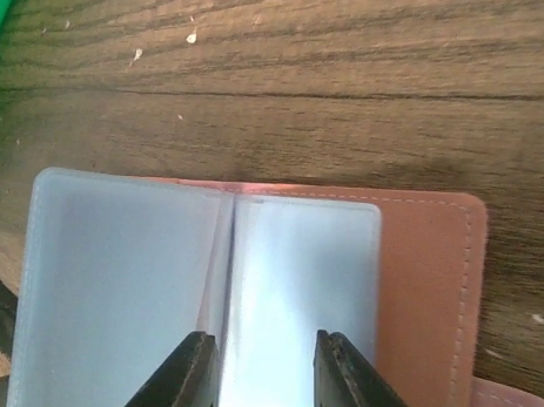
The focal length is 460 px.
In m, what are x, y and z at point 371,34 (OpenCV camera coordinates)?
(0.028, -0.047, 0.126)

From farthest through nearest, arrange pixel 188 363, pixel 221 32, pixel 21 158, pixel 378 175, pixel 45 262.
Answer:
1. pixel 21 158
2. pixel 221 32
3. pixel 378 175
4. pixel 45 262
5. pixel 188 363

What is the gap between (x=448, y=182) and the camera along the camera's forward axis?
0.112m

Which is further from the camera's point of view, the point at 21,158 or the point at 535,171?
the point at 21,158

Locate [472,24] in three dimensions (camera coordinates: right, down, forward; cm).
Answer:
(4.8, -4.3, 11.1)

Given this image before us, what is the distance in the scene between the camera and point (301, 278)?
0.410 ft

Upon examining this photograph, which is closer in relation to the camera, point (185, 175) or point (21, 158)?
point (185, 175)

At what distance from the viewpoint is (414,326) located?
110mm

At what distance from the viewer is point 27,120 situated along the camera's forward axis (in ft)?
0.815

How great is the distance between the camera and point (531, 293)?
10.0 centimetres

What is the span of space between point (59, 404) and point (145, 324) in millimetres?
26

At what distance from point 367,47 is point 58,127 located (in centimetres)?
16.8

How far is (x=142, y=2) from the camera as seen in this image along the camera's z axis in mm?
192

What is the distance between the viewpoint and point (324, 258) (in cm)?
12.1

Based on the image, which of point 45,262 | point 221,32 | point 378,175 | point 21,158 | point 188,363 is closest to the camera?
point 188,363

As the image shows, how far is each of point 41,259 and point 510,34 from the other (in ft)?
0.385

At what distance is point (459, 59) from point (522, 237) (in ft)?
0.147

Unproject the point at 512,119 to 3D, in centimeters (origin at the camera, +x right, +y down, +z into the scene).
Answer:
(5.4, -1.9, 10.4)

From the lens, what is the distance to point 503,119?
0.345 ft

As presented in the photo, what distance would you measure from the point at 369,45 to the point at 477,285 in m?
0.069

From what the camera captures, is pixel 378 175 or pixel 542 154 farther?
pixel 378 175

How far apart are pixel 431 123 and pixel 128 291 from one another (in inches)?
3.42

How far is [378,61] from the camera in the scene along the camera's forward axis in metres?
0.125
